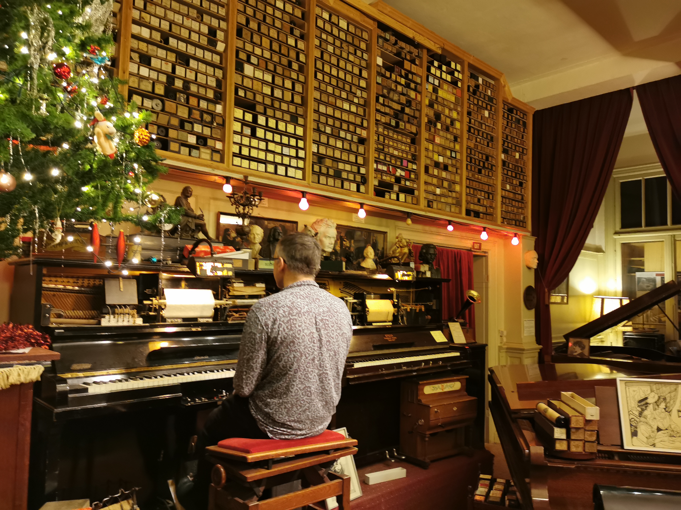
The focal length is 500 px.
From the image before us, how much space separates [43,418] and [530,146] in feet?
21.7

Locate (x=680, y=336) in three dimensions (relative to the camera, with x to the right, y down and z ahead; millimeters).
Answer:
(4801, 1154, 7117)

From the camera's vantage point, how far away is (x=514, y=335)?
22.9ft

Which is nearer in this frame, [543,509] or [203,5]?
[543,509]

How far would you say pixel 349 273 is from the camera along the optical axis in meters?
4.43

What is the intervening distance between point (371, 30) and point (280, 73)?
52.9 inches

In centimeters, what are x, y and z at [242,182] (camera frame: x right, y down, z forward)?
(-79, -59, 406)

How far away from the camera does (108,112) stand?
2498 mm

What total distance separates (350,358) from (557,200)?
4509 millimetres

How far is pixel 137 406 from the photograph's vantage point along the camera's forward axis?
2650 millimetres

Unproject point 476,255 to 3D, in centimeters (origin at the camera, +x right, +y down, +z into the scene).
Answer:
(190, 1, 706)

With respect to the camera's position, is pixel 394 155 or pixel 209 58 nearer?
pixel 209 58

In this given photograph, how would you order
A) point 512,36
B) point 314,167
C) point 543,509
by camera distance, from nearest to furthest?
point 543,509 < point 314,167 < point 512,36

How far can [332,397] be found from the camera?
219 cm

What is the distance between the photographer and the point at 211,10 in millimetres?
3773

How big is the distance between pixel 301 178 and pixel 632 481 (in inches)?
123

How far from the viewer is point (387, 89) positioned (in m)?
5.14

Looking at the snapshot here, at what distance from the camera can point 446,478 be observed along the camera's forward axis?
416cm

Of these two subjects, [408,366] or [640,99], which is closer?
[408,366]

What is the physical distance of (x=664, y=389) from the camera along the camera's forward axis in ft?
7.09

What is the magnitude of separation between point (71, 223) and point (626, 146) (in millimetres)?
9282

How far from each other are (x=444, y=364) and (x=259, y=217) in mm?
2117

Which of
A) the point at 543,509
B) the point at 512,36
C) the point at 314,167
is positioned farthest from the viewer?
the point at 512,36
